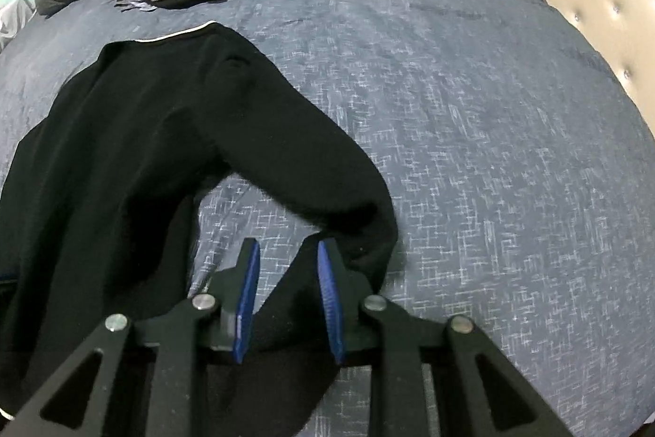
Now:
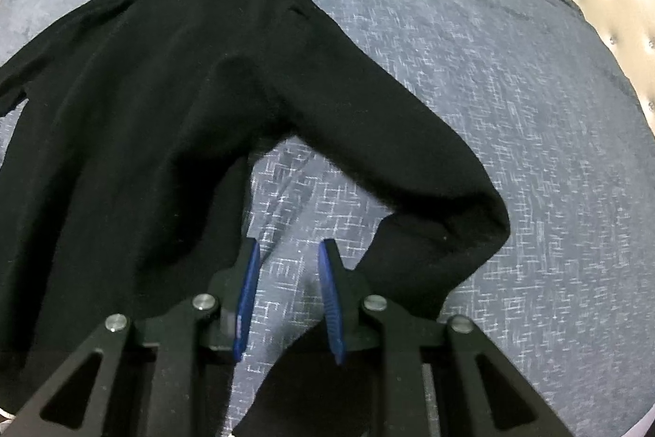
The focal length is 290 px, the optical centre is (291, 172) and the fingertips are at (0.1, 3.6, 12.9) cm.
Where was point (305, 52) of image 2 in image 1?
[238, 96]
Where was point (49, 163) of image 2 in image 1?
[43, 211]
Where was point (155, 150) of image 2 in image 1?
[121, 195]
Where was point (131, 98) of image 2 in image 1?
[105, 152]
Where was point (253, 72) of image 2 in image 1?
[192, 120]
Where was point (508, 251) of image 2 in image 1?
[447, 256]
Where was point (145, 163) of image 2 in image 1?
[112, 207]
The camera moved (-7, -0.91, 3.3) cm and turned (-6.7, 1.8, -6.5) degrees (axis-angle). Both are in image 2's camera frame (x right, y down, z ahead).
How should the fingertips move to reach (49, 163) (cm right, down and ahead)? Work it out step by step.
In image 1: (43, 211)
Lens distortion: too large to triangulate
Estimated depth ~ 21.6 cm
Right of the camera ~ -24.2 cm
Down from the camera ~ -0.9 cm
From the fingertips = (right, down, depth) - fingertips = (-24.2, -0.9, 21.6) - (0.1, 3.6, 12.9) = (-24.3, -4.5, 8.7) cm
Would closing now pinch that exact spot? no
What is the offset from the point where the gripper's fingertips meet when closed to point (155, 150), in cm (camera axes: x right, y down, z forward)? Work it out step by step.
In image 1: (121, 195)
Lens distortion: too large to triangulate
Estimated depth ~ 23.4 cm
Right of the camera ~ -11.9 cm
Down from the camera ~ -1.9 cm
From the fingertips = (right, down, depth) - fingertips = (-11.9, -1.9, 23.4) - (0.1, 3.6, 12.9) = (-12.0, -5.5, 10.5) cm
Would closing now pinch that exact spot? no
